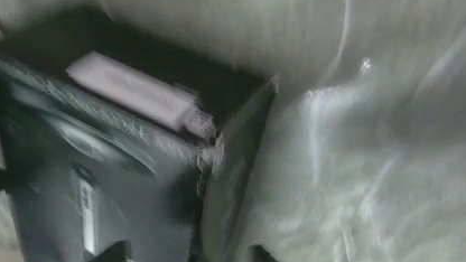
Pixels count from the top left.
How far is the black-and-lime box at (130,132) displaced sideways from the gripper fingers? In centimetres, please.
1.7 centimetres left.
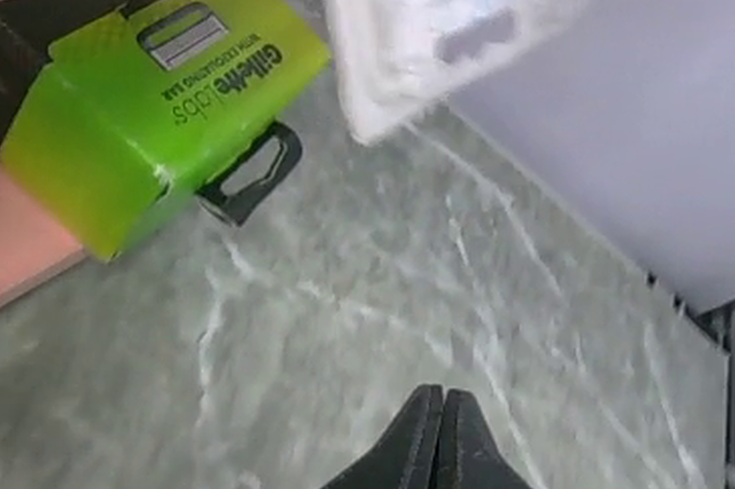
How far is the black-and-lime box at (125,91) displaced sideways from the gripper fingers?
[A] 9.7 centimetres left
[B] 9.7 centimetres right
A
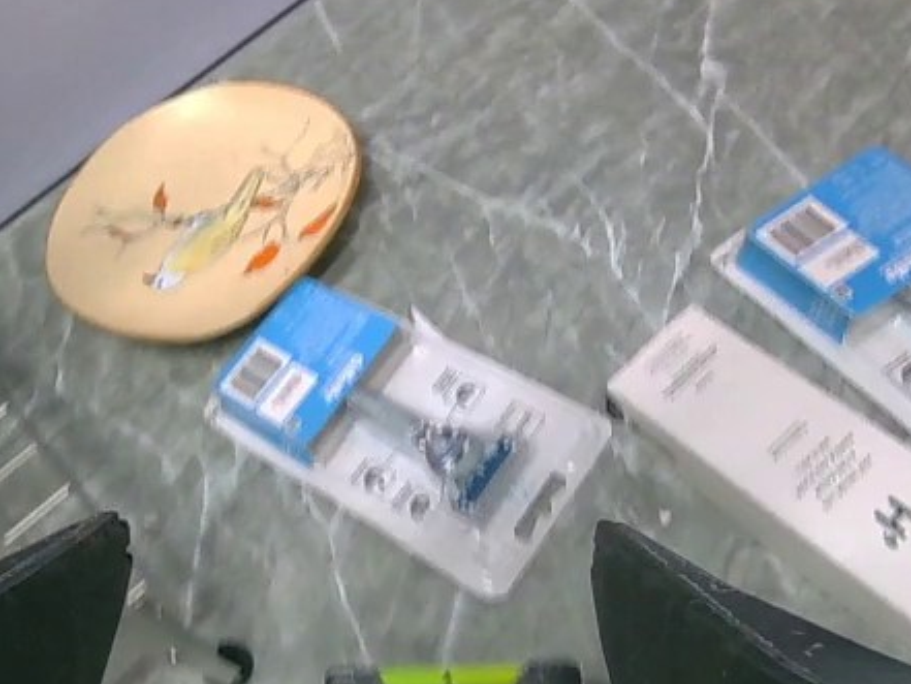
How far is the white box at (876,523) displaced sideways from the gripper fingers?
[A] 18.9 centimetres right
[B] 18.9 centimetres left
A
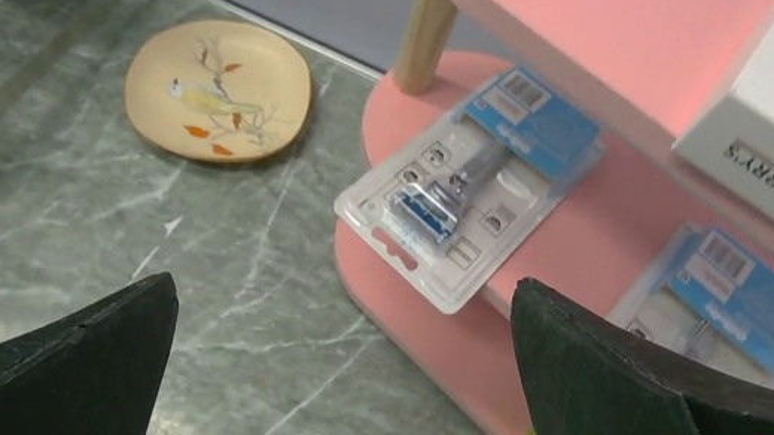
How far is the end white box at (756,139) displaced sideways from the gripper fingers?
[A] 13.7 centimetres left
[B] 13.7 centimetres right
B
